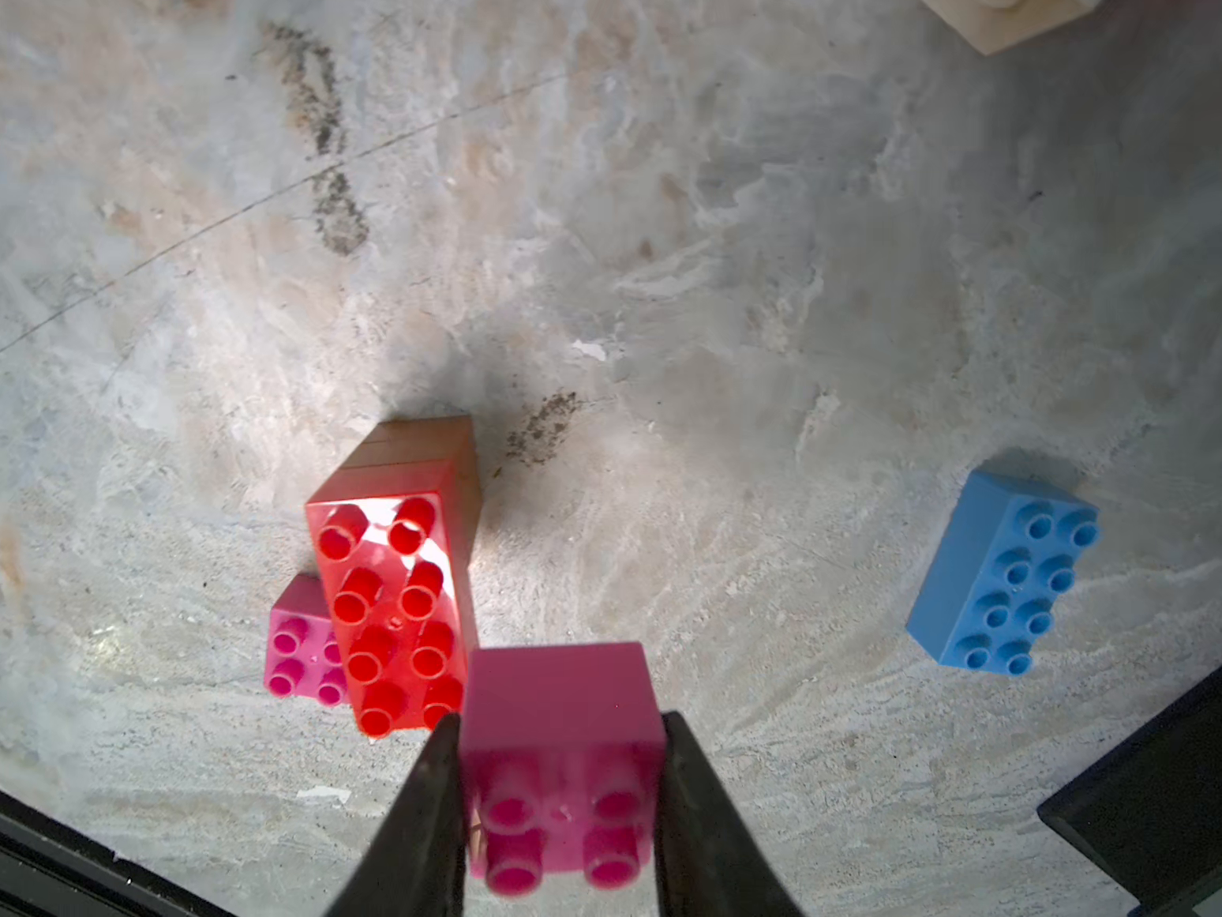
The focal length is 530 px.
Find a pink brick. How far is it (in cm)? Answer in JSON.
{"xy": [561, 734], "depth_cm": 8.3}
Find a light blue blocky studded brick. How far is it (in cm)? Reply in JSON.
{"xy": [1019, 536], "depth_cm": 17.5}
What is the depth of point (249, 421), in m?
0.17
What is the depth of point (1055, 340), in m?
0.18
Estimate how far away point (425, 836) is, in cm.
6.8
